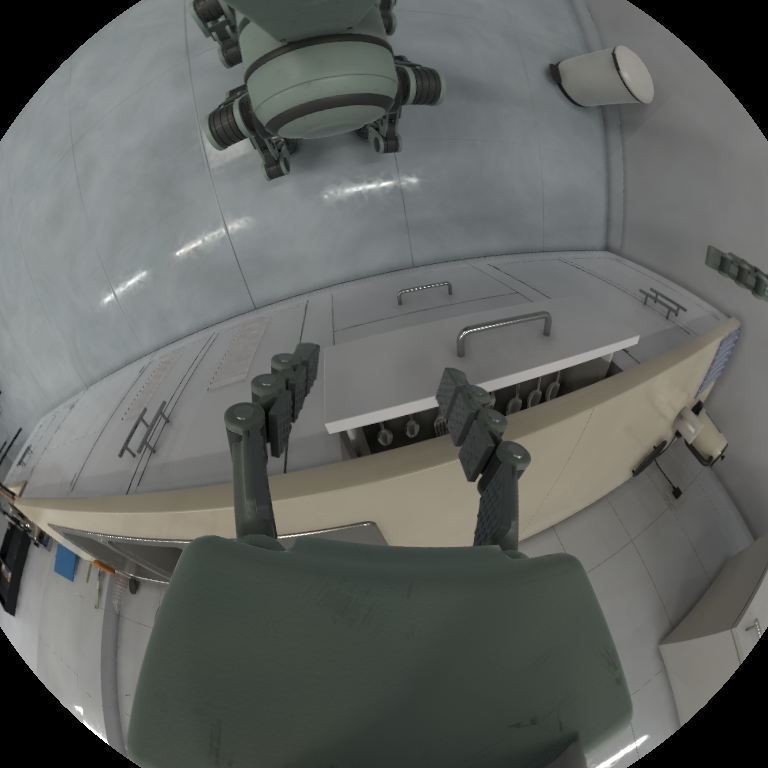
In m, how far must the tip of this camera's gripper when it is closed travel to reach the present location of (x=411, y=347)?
0.229

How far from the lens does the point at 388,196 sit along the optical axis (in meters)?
0.771

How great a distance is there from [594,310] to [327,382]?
1.531 feet

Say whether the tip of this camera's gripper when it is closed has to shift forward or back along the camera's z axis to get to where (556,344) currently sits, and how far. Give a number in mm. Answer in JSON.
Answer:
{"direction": "forward", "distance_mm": 170}

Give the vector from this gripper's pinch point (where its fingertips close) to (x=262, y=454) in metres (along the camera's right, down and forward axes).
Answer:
(-0.034, 0.021, -0.076)

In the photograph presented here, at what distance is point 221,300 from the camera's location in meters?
0.870

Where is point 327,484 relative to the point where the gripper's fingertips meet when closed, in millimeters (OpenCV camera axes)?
(-63, 116, 148)

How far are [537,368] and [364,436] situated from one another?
1.071ft

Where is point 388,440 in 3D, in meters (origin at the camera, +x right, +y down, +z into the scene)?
(0.009, 0.110, 0.526)

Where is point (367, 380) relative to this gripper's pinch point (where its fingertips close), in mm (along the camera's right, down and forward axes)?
(-18, -4, 180)

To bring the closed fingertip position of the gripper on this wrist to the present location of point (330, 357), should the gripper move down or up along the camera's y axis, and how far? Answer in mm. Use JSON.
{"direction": "up", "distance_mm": 38}

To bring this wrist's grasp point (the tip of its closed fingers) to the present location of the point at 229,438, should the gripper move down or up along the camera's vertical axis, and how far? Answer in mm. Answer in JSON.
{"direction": "down", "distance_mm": 19}

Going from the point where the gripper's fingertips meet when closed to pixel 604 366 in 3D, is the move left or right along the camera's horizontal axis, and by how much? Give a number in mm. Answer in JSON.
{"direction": "right", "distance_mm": 405}

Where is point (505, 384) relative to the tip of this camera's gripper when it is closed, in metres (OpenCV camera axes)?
(0.144, 0.000, 0.148)

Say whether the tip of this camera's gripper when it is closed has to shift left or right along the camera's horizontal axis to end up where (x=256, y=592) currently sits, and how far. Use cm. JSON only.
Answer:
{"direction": "left", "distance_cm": 1.7}

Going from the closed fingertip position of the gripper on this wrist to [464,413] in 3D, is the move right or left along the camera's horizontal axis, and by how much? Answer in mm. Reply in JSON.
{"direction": "right", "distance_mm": 40}

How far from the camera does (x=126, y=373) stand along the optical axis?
81.1cm

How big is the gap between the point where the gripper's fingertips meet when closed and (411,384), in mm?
163

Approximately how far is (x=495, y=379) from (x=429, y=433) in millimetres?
277

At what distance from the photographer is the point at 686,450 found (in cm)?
65.2
